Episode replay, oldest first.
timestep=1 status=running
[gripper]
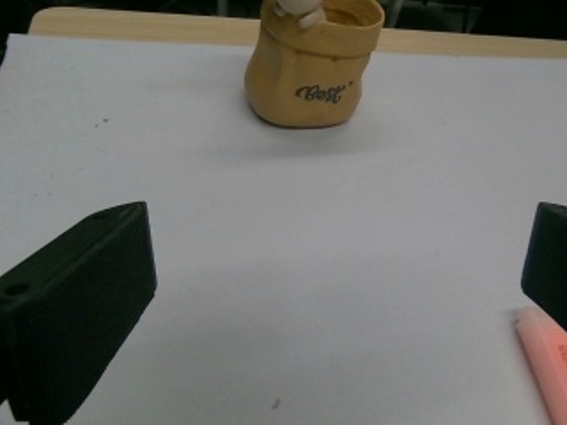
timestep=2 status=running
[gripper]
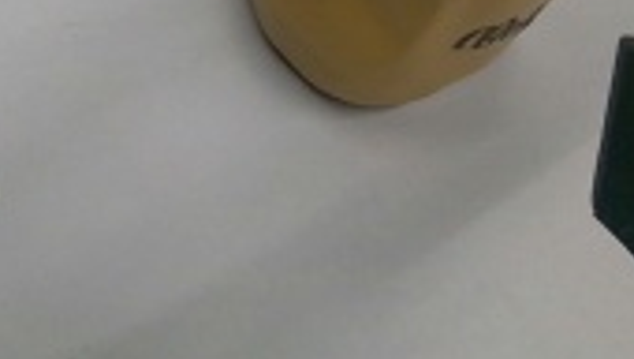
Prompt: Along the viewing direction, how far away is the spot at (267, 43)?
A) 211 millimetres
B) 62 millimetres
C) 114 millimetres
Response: A

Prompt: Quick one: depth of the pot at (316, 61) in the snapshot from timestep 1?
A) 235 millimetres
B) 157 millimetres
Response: A

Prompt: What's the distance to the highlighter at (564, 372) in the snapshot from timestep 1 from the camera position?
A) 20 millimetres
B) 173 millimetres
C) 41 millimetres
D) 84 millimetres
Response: B

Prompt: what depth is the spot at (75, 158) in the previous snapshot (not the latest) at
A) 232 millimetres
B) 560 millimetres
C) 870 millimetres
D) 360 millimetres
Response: A

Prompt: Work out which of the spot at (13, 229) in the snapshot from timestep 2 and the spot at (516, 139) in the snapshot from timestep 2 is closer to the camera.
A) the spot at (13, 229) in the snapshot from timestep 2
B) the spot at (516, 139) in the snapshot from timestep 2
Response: A

